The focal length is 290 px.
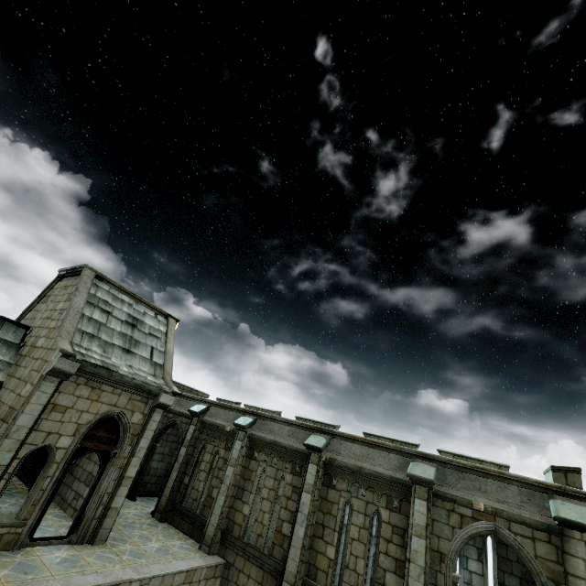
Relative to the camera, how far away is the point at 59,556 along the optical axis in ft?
26.7

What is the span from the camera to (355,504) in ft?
32.4

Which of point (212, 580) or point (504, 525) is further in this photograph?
point (212, 580)

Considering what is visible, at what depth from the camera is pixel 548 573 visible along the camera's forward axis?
23.1 ft

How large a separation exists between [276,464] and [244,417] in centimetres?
257

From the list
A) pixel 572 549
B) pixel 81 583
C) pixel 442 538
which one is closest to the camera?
pixel 572 549

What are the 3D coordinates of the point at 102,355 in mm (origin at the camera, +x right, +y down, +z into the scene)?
(-6597, 2167, 10125)

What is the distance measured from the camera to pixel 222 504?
38.4ft

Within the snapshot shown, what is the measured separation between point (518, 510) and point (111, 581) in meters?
11.0

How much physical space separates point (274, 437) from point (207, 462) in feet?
12.5

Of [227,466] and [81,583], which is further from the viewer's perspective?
[227,466]

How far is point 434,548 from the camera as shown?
8211mm

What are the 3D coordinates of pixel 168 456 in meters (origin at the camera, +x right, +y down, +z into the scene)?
(-7.10, 9.28, 16.64)

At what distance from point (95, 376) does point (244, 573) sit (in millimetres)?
8639

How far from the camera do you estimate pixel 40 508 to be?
8.27 metres

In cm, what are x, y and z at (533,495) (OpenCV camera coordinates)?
(650, 548, 792)

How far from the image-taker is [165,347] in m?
13.0

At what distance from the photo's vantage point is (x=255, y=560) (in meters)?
10.3

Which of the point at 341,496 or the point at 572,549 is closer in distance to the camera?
the point at 572,549

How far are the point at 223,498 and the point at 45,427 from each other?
7066mm

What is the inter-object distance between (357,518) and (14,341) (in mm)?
13381

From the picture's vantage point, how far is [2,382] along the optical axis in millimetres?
9609

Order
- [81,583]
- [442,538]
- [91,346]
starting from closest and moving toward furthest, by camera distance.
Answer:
[81,583] → [442,538] → [91,346]
